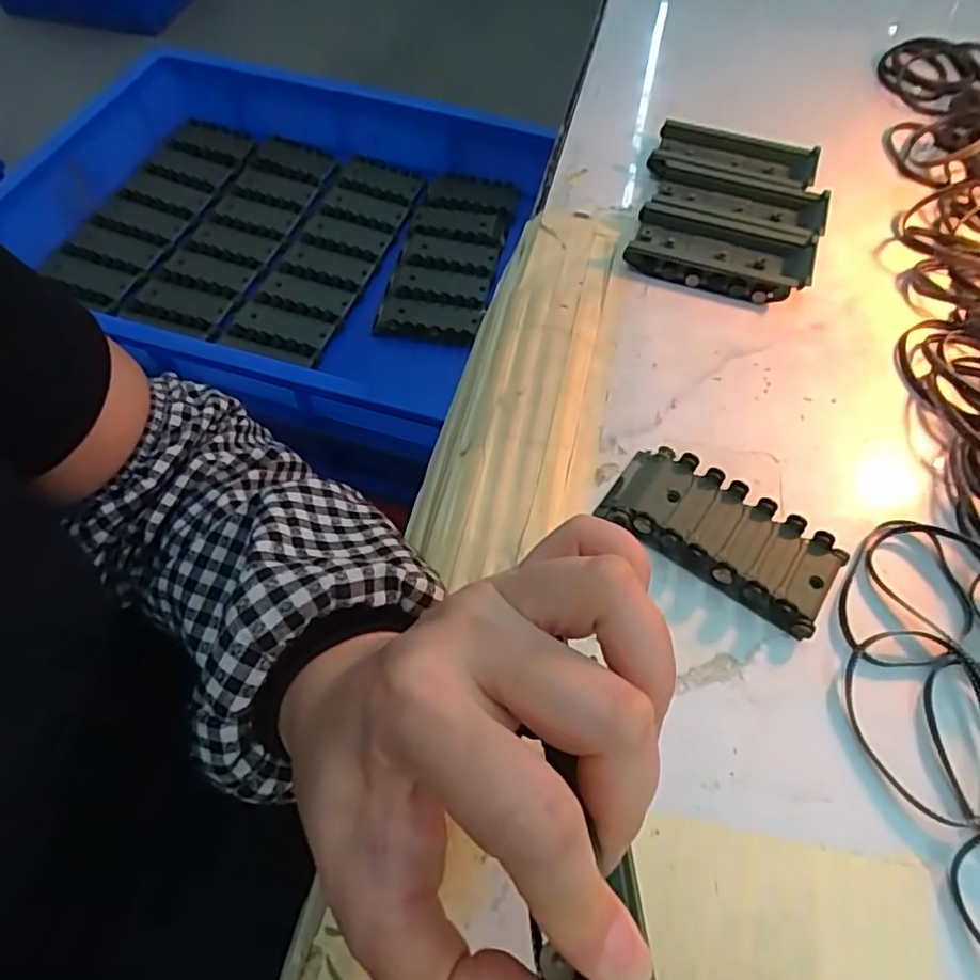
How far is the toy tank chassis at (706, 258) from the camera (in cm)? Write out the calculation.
Edges: (627, 244), (802, 289)
Physical span ~ 10.4 cm
Span in pixels = sqrt((802 - 627)**2 + (289 - 244)**2) = 181 px
Focal length ~ 630 px
Distance from the camera = focal length * physical span / span in pixels = 630 * 10.4 / 181 = 36.2 cm
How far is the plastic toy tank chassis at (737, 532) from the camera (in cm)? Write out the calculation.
Edges: (623, 469), (828, 594)
Physical span ~ 10.3 cm
Span in pixels = sqrt((828 - 623)**2 + (594 - 469)**2) = 240 px
Distance from the camera = focal length * physical span / span in pixels = 630 * 10.3 / 240 = 27.0 cm
